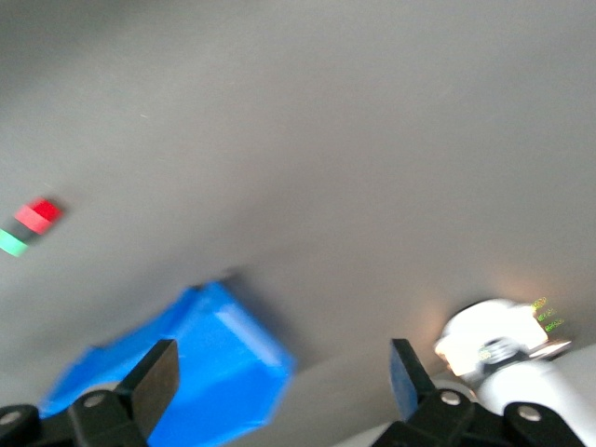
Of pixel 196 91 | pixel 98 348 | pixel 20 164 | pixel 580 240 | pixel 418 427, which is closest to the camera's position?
pixel 418 427

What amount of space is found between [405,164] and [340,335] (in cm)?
37.9

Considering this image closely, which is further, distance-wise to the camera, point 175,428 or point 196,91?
point 175,428

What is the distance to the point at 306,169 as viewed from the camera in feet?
1.902

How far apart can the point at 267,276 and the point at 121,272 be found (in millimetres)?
269

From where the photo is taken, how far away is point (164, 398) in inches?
5.36

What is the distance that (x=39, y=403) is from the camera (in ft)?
2.667

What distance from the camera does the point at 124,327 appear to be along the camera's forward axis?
71.8cm

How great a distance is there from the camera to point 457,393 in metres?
0.104

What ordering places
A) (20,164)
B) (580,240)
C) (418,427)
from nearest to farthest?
(418,427), (20,164), (580,240)

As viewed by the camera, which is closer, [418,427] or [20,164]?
[418,427]

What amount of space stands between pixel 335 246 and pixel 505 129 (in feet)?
1.084

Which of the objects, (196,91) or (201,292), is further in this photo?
(201,292)

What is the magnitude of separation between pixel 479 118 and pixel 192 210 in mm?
481

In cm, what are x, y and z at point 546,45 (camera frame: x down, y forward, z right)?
(-25.5, 50.5, 34.8)

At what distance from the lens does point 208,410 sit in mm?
765

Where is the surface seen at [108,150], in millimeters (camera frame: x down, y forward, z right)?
(-116, 554, -297)

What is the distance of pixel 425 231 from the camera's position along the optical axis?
0.640 m

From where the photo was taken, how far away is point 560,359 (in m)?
0.794

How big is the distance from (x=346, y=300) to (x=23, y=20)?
0.659 metres

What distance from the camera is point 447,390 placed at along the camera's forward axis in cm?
10.7

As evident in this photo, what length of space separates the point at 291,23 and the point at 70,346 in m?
0.744

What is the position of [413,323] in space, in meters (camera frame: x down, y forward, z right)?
(0.204, 0.743, 0.235)
